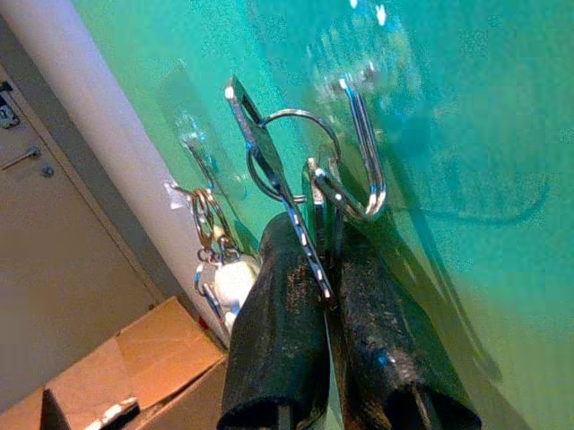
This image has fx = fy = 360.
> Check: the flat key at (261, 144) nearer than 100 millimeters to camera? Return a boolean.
True
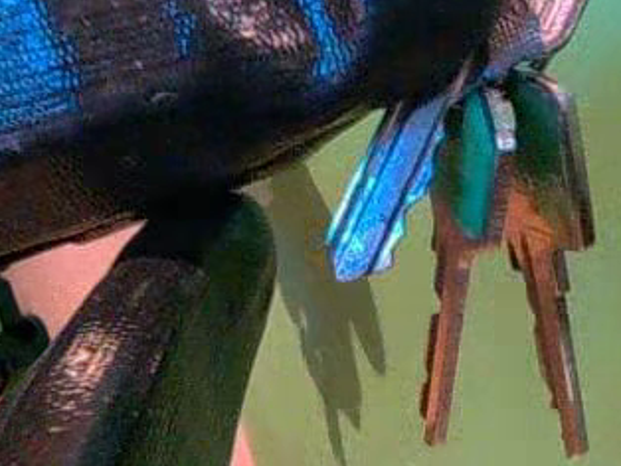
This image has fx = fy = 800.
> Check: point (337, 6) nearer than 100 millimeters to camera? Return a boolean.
True
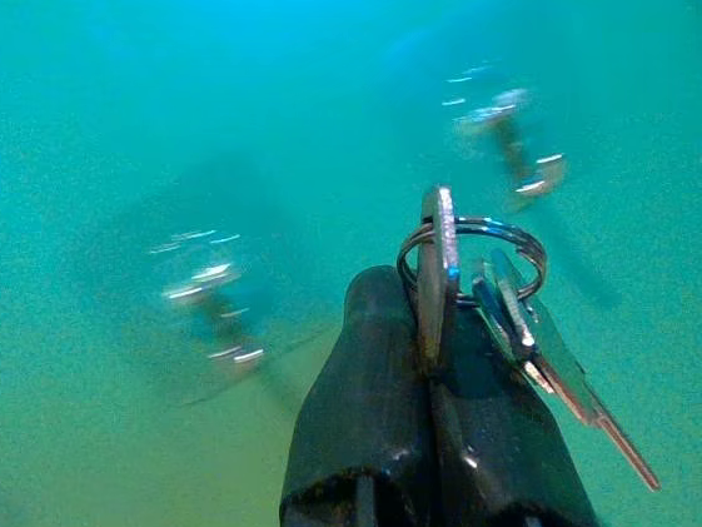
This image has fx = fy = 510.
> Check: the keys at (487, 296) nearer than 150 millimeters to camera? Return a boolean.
True
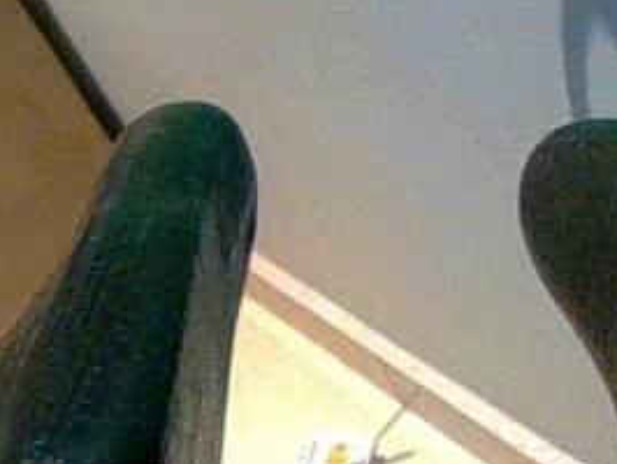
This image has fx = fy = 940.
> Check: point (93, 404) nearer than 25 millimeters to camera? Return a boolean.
False
